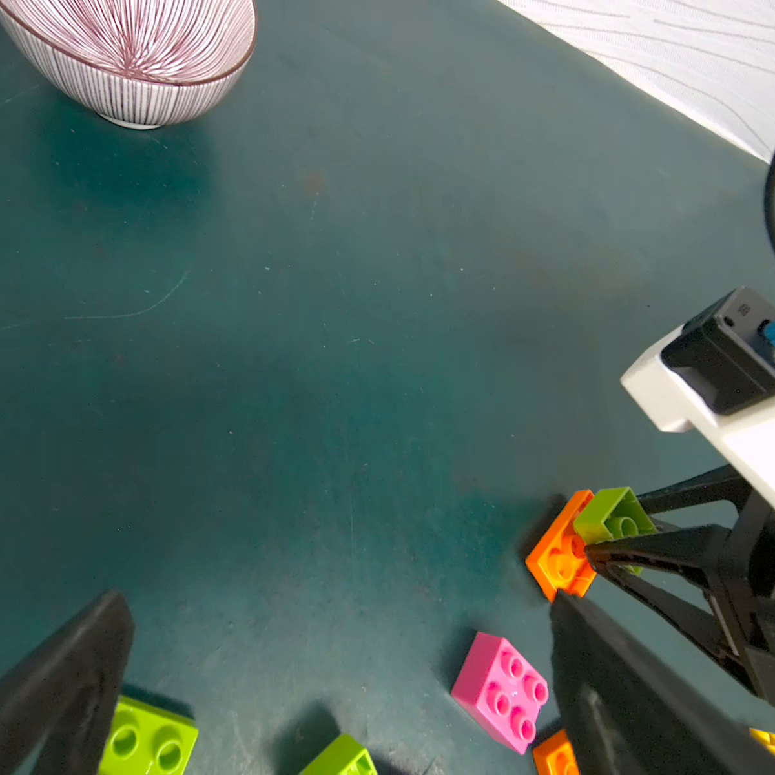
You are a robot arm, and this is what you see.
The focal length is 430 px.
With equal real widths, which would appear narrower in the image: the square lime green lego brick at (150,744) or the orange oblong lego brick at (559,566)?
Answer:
the orange oblong lego brick
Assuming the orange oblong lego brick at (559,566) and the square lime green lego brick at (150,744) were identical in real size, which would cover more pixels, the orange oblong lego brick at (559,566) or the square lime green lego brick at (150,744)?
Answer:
the square lime green lego brick
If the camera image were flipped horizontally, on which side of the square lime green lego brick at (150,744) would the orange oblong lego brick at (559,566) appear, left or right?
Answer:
left
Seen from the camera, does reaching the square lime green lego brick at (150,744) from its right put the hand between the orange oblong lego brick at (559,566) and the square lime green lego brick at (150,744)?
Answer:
yes
